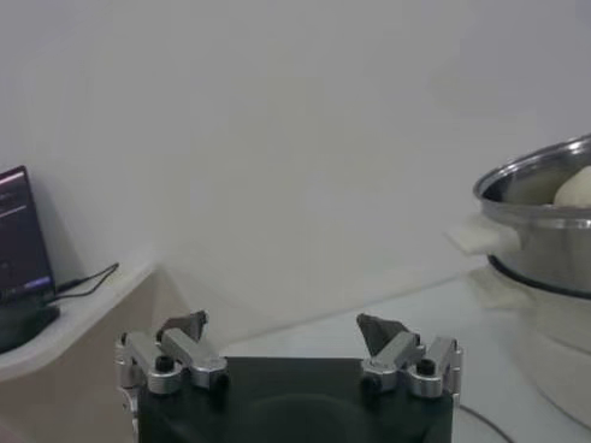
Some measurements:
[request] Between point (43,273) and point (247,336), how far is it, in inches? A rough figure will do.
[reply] 16in
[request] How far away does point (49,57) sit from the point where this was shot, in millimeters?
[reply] 675mm
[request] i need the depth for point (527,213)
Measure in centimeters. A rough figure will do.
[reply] 34cm
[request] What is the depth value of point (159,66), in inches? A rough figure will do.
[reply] 26in
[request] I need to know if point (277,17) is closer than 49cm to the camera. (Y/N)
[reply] N
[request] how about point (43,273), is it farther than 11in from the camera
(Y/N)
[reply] Y
